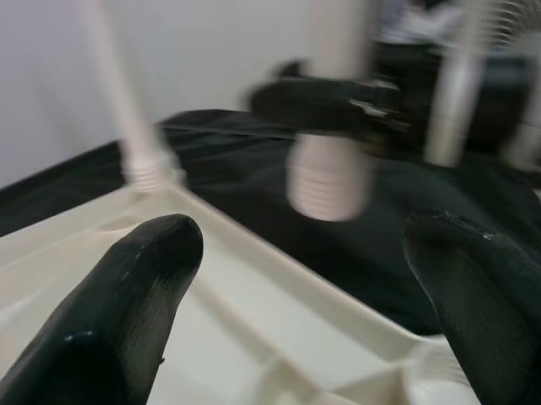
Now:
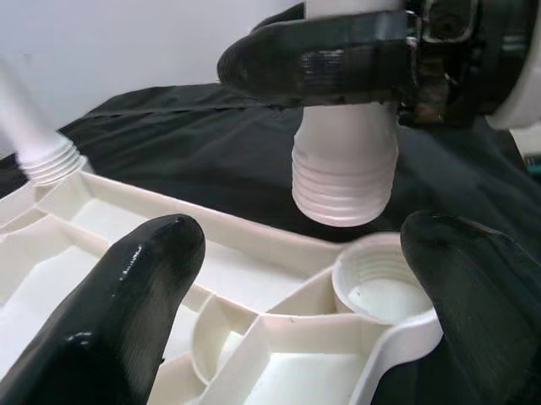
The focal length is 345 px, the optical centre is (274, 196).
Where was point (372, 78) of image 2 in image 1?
moved
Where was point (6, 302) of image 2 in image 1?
hidden
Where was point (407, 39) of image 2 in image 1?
moved
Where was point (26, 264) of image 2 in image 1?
hidden
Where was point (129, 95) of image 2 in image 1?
[195, 113]
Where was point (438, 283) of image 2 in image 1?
on the gripper
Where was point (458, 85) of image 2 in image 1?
moved
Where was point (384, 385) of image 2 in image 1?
out of view
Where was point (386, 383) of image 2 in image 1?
out of view
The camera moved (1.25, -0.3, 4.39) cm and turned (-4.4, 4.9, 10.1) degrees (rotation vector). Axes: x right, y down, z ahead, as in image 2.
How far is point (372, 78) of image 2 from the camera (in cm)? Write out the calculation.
In image 1: it moved, so can't triangulate
Depth by eye ≈ 9.6 cm
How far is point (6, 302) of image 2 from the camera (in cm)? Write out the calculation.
In image 1: hidden, so can't triangulate
Depth by eye ≈ 22.5 cm
